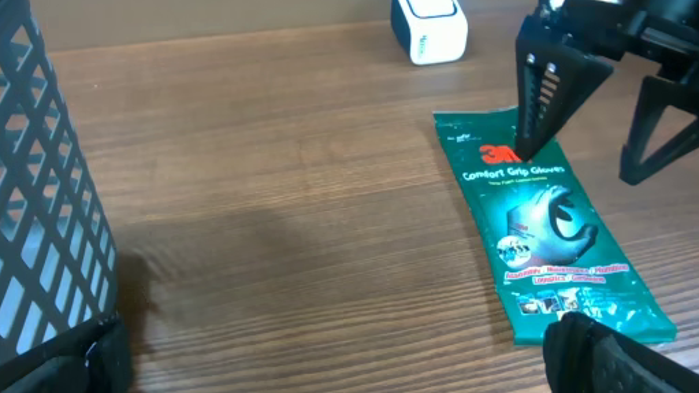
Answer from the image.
Q: By how much, and which way, is the packet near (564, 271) off to the side of the gripper in meters?
A: right: 0.194
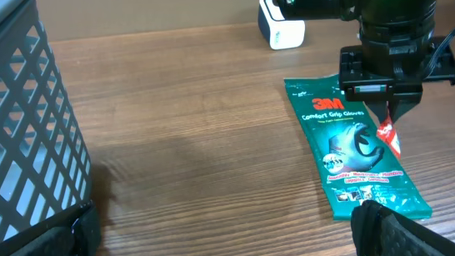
Q: By how much, and which way, is the mint-green packet off to the side of the gripper in meters?
A: right: 0.193
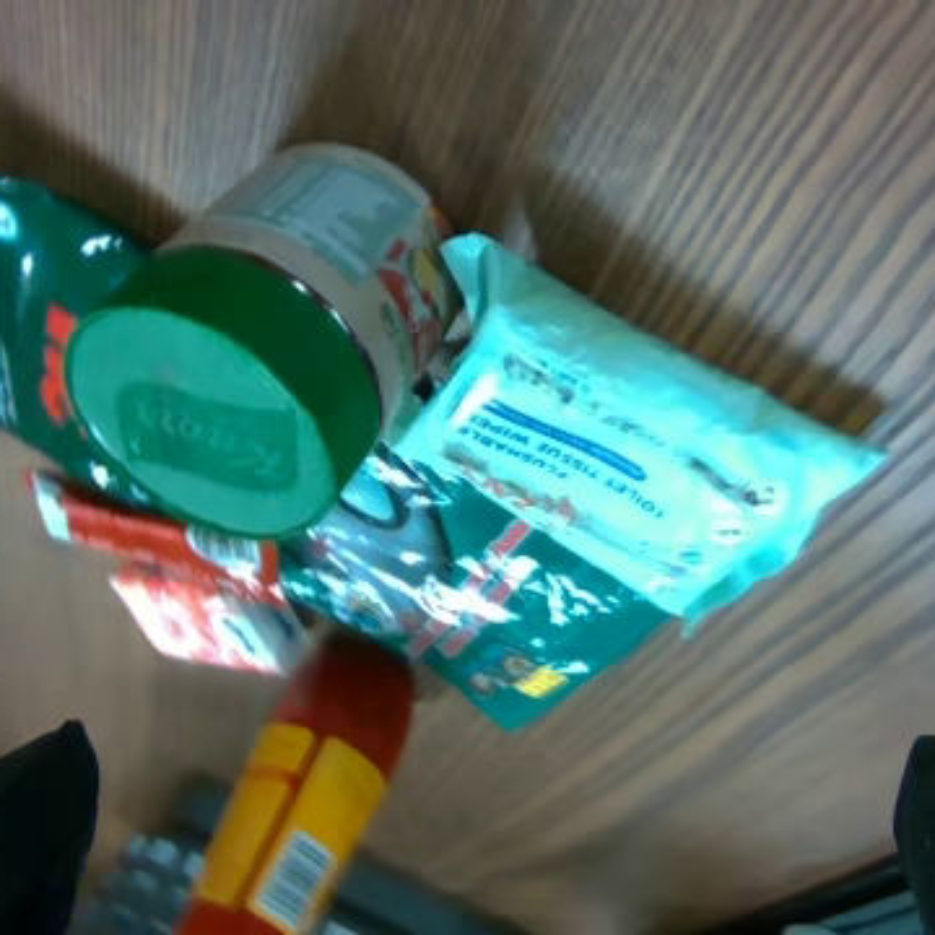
Q: By how much, and which way, is the green lid off to the side of the gripper in meters?
A: left: 0.057
